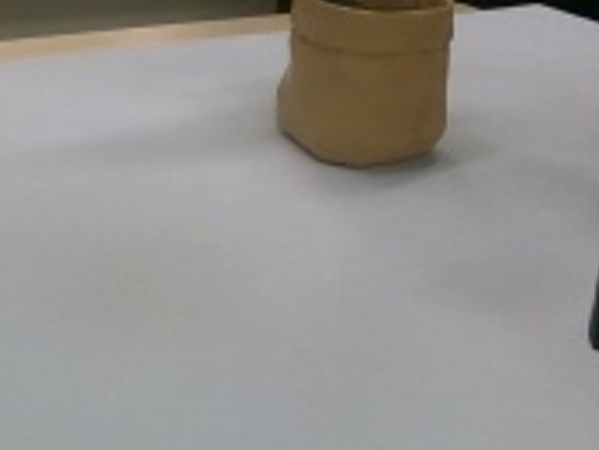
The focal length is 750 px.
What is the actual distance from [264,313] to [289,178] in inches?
4.12

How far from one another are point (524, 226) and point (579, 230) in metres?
0.025

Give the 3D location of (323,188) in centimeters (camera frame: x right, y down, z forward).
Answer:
(1.0, -1.7, 35.2)

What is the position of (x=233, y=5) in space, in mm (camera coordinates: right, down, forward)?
(-160, -535, 1796)

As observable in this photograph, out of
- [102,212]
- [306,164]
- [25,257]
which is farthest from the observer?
[306,164]

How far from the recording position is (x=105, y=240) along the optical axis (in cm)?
28.5

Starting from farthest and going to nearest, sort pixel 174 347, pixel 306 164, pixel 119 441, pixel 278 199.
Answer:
pixel 306 164 > pixel 278 199 > pixel 174 347 > pixel 119 441

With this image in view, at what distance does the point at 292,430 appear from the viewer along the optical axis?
221 millimetres

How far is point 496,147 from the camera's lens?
16.72 inches

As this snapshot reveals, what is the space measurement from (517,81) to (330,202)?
9.52 inches

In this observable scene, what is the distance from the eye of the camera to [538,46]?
0.604 metres

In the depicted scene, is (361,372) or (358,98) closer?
(361,372)

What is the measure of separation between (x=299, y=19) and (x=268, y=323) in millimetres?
160

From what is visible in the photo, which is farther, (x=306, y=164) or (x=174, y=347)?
(x=306, y=164)

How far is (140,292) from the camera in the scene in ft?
0.862

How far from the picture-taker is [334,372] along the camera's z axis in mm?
245

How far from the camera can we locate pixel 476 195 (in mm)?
369

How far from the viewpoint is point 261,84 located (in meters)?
0.454

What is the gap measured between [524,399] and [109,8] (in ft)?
5.092

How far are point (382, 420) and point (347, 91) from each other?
171 mm

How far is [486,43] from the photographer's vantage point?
0.593 metres

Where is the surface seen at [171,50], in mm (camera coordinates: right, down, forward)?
(-85, -115, 484)

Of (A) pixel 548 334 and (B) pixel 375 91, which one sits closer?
(A) pixel 548 334
